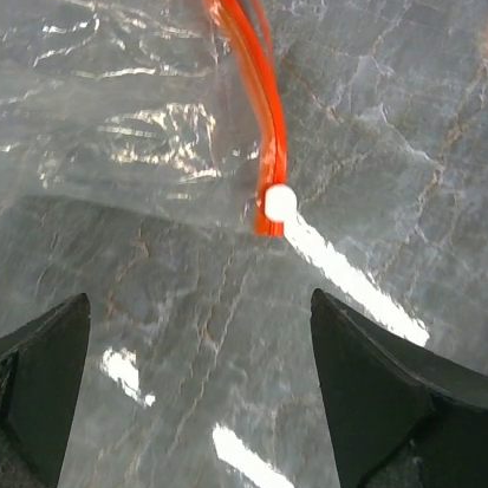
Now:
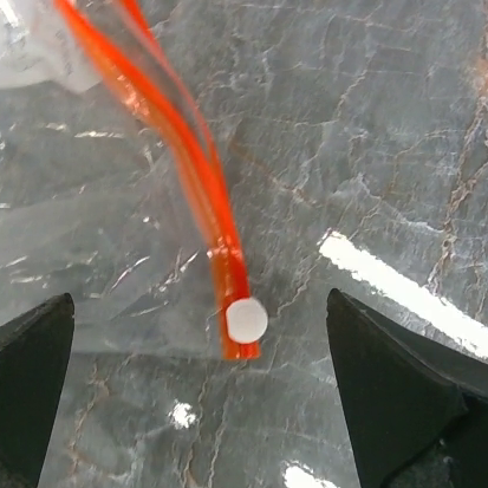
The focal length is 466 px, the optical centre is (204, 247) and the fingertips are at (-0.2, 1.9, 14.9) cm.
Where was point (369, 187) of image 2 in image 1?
[386, 116]
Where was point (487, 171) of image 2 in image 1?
[477, 120]
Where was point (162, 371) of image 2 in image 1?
[196, 242]
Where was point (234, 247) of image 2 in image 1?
[280, 146]
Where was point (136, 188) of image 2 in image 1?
[198, 83]
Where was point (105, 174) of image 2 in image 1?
[174, 64]
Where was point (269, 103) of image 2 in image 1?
[320, 31]
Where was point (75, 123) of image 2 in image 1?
[154, 14]
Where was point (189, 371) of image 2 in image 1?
[219, 245]
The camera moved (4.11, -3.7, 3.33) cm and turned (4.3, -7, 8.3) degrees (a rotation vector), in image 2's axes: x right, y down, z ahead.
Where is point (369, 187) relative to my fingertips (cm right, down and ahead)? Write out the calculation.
Match in image 1: (386, 116)
Lens distortion: small
Without the rotation = (386, 116) rotated by (-4.3, 7, -8.3) degrees = (431, 117)
Parallax in y = 117 - 187 = -70 px
Pixels from centre = 117 - 247 = -130 px
Depth = (focal length * move down - pixels from centre * move ahead) / parallax = (466 * (-3.7) - (-130) * 3.33) / (-70) = (-1724.2 - (-432.9)) / (-70) = -1291.3 / (-70) = 18.4 cm
Right of the camera = (x - centre x) * depth / focal length = (369 - 204) * 18.4 / 466 = 6.5 cm
Down from the camera = (y - centre y) * depth / focal length = (187 - 247) * 18.4 / 466 = -2.4 cm
From the fingertips = (right, down, depth) - fingertips = (6.5, -2.4, 18.4) - (-0.2, 1.9, 14.9) = (6.7, -4.3, 3.5) cm
Would the fingertips close on that exact spot? no
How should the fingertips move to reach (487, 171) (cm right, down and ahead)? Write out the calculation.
Match in image 1: (477, 120)
Lens distortion: small
Without the rotation = (477, 120) rotated by (-4.3, 7, -8.3) degrees = (532, 104)
Parallax in y = 104 - 171 = -67 px
Pixels from centre = 104 - 247 = -143 px
Depth = (focal length * move down - pixels from centre * move ahead) / parallax = (466 * (-3.7) - (-143) * 3.33) / (-67) = (-1724.2 - (-476.19)) / (-67) = -1248.01 / (-67) = 18.6 cm
Right of the camera: about 11.5 cm
Down from the camera: about -3.0 cm
From the fingertips = (right, down, depth) - fingertips = (11.5, -3.0, 18.6) - (-0.2, 1.9, 14.9) = (11.7, -4.9, 3.7) cm
Would the fingertips close on that exact spot? no
